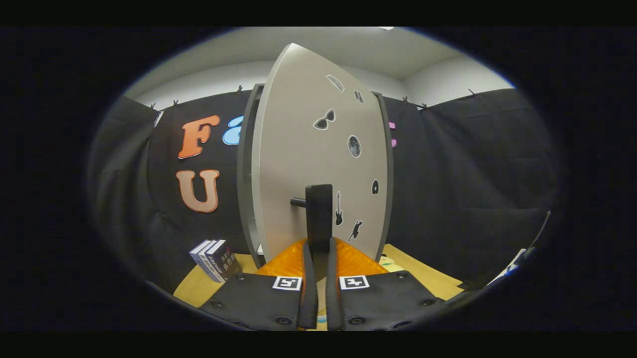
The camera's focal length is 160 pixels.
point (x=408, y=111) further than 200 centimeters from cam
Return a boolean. False
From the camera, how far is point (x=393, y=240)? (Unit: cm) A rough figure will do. 101 centimeters.
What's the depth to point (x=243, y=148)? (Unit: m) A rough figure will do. 0.36 meters.
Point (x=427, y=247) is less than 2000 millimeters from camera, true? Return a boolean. True
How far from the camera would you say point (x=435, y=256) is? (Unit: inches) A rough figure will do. 36 inches.
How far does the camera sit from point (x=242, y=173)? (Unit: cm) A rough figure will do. 36 centimeters.
